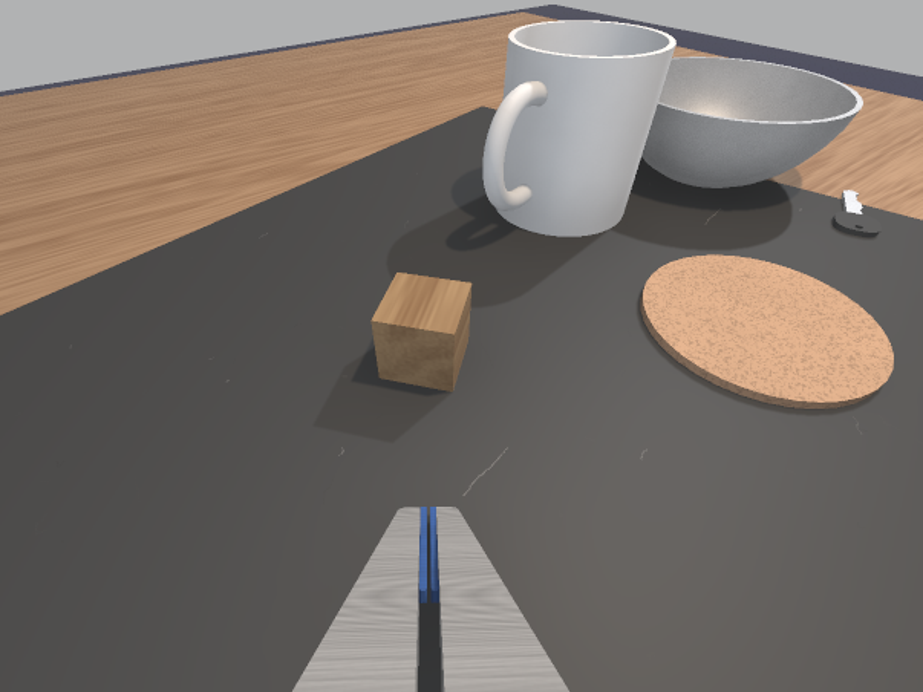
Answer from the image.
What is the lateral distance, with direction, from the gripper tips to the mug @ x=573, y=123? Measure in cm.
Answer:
Right: 7.0 centimetres
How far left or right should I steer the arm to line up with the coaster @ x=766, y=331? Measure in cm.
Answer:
Right: 14.7 centimetres
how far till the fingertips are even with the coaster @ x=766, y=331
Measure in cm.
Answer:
Approx. 6.6 centimetres
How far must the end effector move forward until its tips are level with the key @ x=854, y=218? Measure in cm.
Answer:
Approx. 14.8 centimetres
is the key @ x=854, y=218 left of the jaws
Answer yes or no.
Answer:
No
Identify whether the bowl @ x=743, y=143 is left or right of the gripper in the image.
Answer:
Right
